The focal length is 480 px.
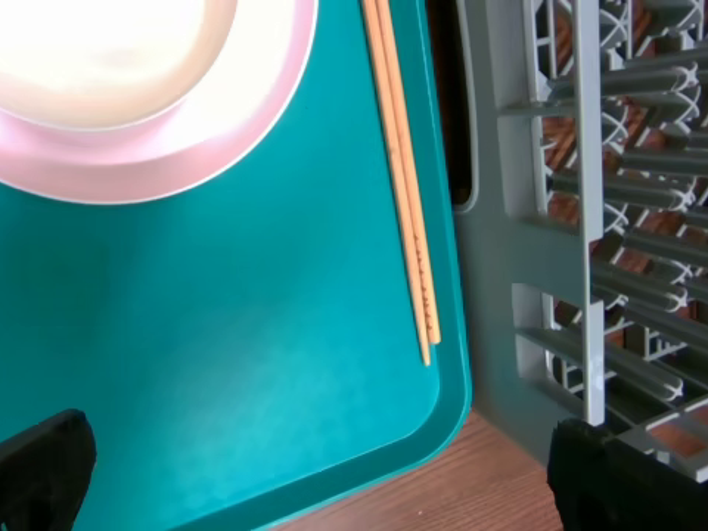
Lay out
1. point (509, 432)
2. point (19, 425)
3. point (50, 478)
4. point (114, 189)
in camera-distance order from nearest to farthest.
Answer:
1. point (50, 478)
2. point (114, 189)
3. point (19, 425)
4. point (509, 432)

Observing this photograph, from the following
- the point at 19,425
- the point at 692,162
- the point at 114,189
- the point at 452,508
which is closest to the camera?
the point at 114,189

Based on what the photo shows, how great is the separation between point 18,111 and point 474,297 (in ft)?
0.824

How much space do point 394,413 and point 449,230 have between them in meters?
0.127

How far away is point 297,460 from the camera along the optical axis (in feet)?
0.994

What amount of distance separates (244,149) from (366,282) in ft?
0.352

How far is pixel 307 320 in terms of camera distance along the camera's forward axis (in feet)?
0.911

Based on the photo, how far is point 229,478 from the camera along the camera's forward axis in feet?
0.952

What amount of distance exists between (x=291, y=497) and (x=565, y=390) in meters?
0.177

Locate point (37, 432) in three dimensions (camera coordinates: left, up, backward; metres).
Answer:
(0.053, -0.028, -0.076)

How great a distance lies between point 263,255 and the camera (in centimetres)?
25.8

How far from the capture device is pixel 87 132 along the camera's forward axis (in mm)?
210

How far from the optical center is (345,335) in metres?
0.289

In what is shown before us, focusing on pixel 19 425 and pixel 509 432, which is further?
pixel 509 432

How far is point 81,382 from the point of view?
0.244 m

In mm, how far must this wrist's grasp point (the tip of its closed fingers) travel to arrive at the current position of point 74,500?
47

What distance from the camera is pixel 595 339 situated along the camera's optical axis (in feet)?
0.718

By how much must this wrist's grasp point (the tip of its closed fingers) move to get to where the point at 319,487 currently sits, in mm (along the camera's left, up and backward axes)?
(15, -108, -210)

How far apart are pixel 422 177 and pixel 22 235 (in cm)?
20.5

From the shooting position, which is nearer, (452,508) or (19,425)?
(19,425)

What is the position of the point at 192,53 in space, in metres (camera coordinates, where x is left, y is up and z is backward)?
(0.075, 0.098, -0.216)

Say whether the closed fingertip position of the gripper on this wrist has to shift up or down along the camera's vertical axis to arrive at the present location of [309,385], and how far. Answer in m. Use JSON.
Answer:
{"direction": "down", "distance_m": 0.039}

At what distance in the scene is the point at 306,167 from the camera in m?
0.253

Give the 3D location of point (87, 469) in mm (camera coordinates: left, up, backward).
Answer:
(53, -41, -92)

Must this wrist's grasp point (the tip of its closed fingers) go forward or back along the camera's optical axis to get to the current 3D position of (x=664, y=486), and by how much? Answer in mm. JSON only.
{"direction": "back", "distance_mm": 26}

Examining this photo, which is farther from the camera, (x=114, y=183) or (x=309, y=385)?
(x=309, y=385)

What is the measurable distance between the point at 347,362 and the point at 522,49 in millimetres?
190
